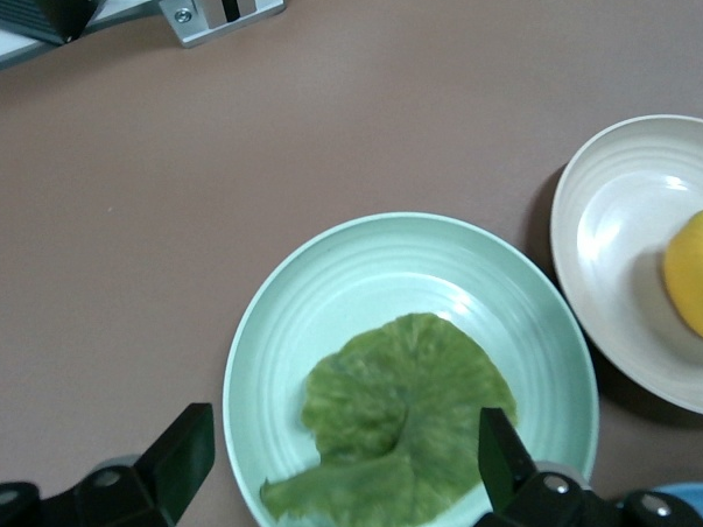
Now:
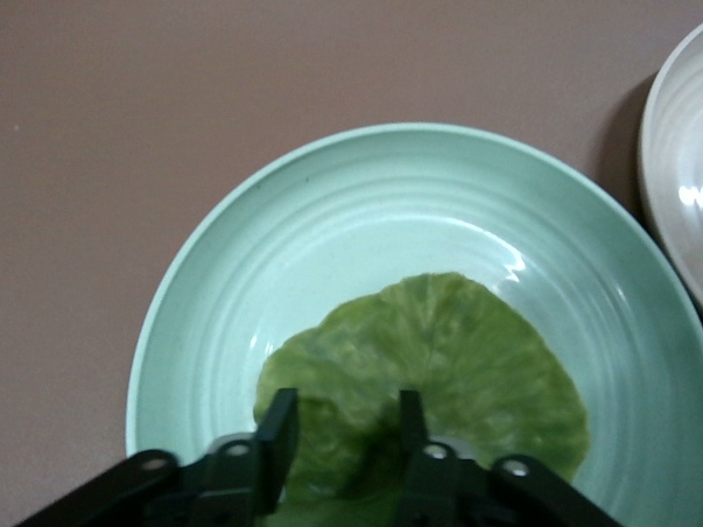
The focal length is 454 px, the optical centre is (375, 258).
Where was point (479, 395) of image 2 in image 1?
[447, 394]
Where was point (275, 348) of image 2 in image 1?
[311, 366]
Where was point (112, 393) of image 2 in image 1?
[197, 400]
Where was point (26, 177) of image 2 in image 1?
[120, 246]
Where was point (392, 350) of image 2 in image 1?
[390, 365]
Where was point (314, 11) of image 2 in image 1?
[324, 115]
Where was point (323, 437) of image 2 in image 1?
[347, 423]
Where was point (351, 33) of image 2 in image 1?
[352, 133]
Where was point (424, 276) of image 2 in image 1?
[410, 315]
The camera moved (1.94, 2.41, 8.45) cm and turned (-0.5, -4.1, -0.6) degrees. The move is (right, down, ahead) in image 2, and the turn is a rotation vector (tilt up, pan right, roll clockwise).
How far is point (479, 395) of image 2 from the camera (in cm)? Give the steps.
In image 1: (447, 394)
Lens distortion: small
Corrected for the turn = (447, 394) rotated by (0.5, 4.1, 0.6) degrees = (479, 392)
Shift in y = 392 - 395 = -3 px, too small to triangulate
Depth by eye ≈ 16.2 cm
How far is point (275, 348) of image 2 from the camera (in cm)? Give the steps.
In image 1: (311, 366)
Lens distortion: small
Corrected for the turn = (311, 366) rotated by (0.5, 4.1, 0.6) degrees = (343, 361)
Shift in x = 343 - 275 = 68 px
Pixels from centre = 343 - 375 = -32 px
Depth = (focal length * move right - pixels from centre * move ahead) / shift = (454 * 1.94 - (-32) * 8.45) / 68 = (880.76 - (-270.4)) / 68 = 1151.16 / 68 = 16.9 cm
